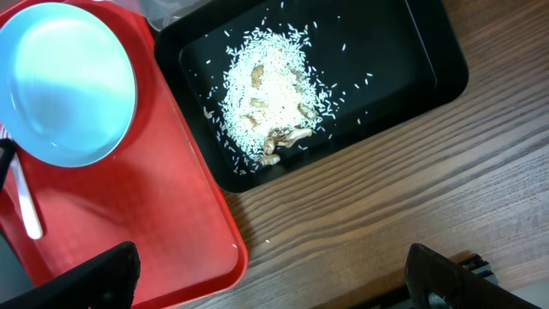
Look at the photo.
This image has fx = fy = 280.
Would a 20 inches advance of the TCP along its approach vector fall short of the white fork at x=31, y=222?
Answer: No
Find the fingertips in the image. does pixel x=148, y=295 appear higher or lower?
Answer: Lower
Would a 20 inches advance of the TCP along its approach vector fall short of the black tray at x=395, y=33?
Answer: No
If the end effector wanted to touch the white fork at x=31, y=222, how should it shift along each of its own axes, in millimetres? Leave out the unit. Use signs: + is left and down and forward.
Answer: +324, +166, +223
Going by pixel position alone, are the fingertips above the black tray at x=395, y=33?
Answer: No
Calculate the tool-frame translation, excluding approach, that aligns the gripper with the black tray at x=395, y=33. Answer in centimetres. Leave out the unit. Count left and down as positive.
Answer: -12.8, -6.6
